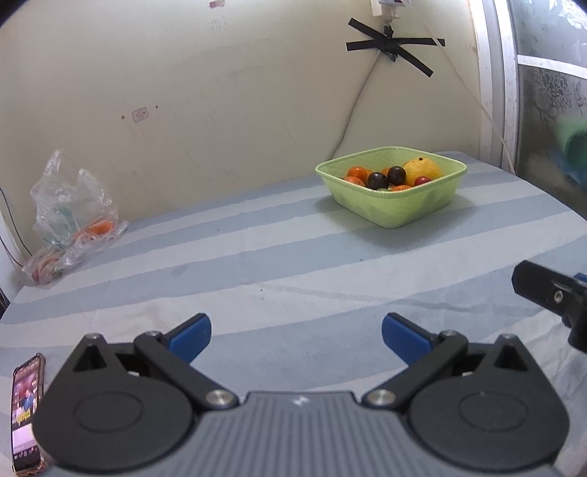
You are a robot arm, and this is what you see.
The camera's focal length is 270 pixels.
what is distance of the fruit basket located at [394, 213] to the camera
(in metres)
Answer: The fruit basket located at [394, 213] sits about 0.289 metres away.
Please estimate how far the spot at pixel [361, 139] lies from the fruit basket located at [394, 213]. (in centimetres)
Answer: Just about 29.3 centimetres.
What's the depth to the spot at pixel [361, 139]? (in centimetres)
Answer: Looks like 51.4 centimetres.
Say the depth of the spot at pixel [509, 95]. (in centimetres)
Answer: Maybe 41.2 centimetres.
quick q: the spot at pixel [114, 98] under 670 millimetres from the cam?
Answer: Yes
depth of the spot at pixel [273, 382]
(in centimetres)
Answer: About 18.0 centimetres from the camera.
